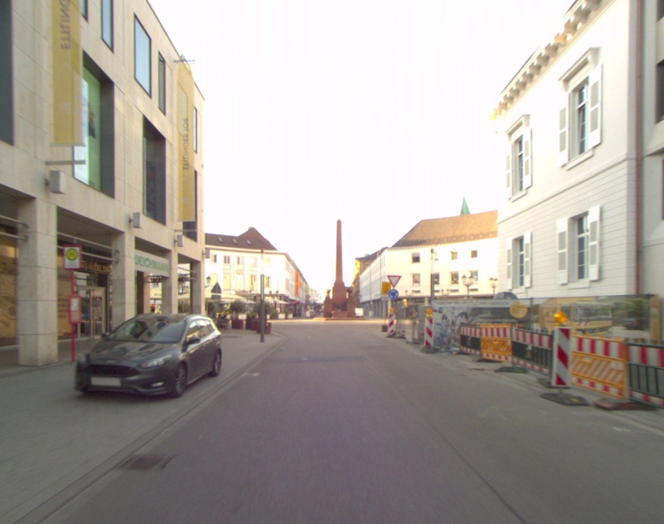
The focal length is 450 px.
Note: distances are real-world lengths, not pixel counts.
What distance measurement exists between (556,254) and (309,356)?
39.7ft

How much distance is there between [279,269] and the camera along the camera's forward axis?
7600 centimetres

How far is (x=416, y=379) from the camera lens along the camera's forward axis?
1047 cm

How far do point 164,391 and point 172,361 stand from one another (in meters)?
0.60

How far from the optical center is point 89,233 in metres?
15.5

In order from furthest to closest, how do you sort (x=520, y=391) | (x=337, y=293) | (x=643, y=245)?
(x=337, y=293), (x=643, y=245), (x=520, y=391)

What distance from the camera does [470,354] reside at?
1433 cm

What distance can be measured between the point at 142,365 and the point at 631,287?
1559 centimetres

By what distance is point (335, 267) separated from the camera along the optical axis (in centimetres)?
5241

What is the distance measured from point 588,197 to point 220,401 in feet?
53.5

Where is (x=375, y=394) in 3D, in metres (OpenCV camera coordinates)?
(0.86, 2.63, 8.69)

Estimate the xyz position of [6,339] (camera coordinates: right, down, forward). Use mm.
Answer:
(-10761, 2555, 14163)

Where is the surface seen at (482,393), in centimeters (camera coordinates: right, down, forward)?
(302, 268, 892)

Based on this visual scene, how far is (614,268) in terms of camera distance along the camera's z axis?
16.2m

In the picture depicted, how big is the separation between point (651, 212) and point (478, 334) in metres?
7.19

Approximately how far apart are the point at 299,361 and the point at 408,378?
192 inches

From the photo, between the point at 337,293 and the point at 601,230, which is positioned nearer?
the point at 601,230

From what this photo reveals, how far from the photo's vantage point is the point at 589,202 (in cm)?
1800

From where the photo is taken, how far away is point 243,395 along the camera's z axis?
8847mm

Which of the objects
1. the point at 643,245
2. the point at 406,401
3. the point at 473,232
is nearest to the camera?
the point at 406,401

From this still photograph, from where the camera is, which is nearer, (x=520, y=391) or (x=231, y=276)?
(x=520, y=391)

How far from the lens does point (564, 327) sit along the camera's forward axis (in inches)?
599

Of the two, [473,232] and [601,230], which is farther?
[473,232]
